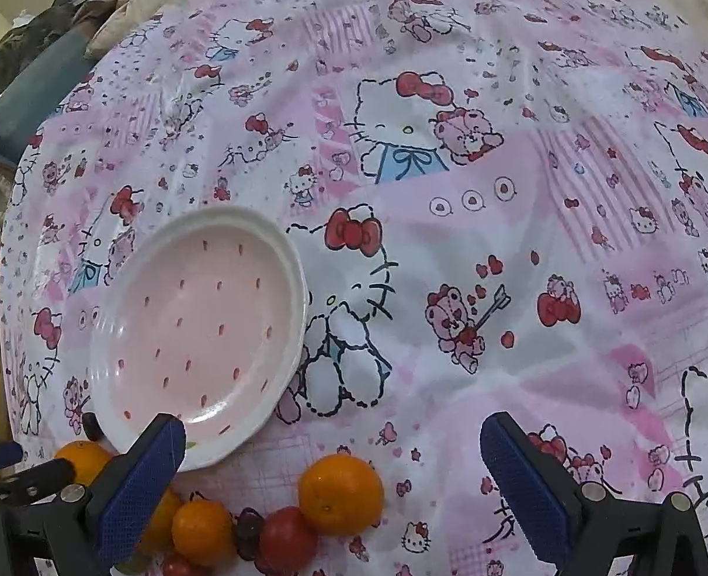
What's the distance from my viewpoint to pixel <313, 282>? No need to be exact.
235 mm

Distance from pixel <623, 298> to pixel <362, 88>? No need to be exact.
278 mm

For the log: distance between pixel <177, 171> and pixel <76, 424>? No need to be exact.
263 mm

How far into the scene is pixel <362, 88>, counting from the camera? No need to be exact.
305 mm

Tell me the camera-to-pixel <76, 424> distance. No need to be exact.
235 mm

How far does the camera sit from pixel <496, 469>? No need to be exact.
95 mm

